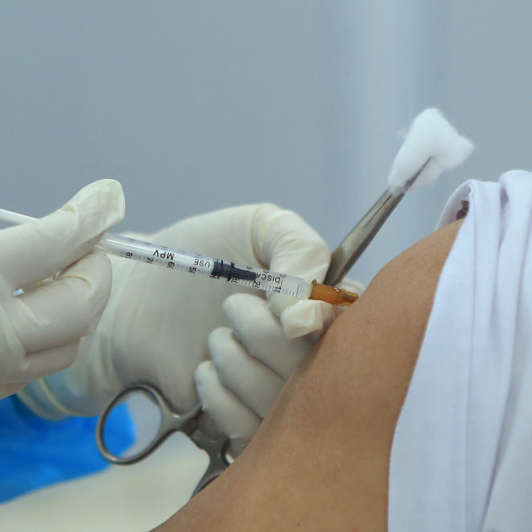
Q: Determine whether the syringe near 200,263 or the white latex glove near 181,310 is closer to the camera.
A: The syringe is nearer.
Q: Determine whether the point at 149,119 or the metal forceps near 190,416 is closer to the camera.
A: The metal forceps near 190,416 is nearer.
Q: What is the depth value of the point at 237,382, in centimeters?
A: It's 28.2 centimeters away.
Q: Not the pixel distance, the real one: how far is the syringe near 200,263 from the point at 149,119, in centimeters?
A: 17.7 centimeters
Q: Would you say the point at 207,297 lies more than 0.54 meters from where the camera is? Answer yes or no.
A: No.
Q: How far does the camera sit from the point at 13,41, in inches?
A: Its depth is about 16.5 inches.
